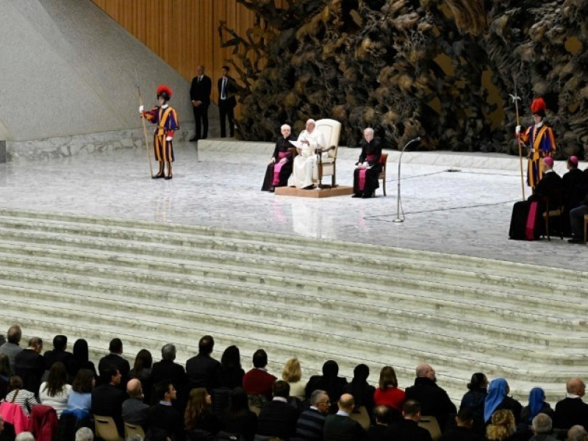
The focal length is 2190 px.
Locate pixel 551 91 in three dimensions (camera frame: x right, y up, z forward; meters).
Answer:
(3.73, 1.87, 31.78)

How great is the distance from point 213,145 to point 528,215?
49.2ft

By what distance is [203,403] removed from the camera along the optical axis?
47.1 ft

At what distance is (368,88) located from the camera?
35.4m

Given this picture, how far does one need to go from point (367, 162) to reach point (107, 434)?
13502mm

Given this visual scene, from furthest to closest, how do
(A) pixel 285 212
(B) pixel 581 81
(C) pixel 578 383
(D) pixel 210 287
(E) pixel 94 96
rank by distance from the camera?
(E) pixel 94 96 → (B) pixel 581 81 → (A) pixel 285 212 → (D) pixel 210 287 → (C) pixel 578 383

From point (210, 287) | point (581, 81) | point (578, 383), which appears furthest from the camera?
point (581, 81)

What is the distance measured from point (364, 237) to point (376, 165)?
545cm

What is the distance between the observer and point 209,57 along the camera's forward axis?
4239 cm

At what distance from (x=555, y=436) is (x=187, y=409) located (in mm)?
2489

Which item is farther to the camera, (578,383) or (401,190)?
(401,190)

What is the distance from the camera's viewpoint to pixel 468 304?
773 inches

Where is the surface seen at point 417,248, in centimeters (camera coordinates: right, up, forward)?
(123, -27, 2181)

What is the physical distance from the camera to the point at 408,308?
65.8 ft

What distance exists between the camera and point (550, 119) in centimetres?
3176

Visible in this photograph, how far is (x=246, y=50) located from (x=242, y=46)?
12.0ft

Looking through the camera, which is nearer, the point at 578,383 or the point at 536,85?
the point at 578,383

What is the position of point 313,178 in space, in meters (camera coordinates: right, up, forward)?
(0.26, 0.55, 28.98)

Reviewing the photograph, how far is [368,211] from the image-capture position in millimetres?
26363

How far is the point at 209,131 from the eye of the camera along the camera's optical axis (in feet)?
138

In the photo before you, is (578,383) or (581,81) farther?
(581,81)

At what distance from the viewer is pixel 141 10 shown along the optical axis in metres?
40.9

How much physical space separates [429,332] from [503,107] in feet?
50.2
